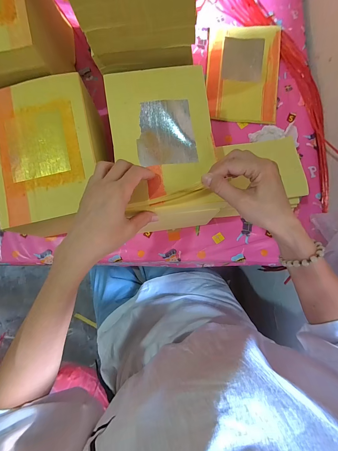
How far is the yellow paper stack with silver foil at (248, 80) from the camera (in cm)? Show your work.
Opposite edges: (243, 27), (243, 122)
Physical size ≈ 21.4 cm
Apparent size = 122 - 27 = 95 px
Focal length ≈ 220 px
Depth = focal length × physical size / apparent size = 220 × 21.4 / 95 = 49.6 cm
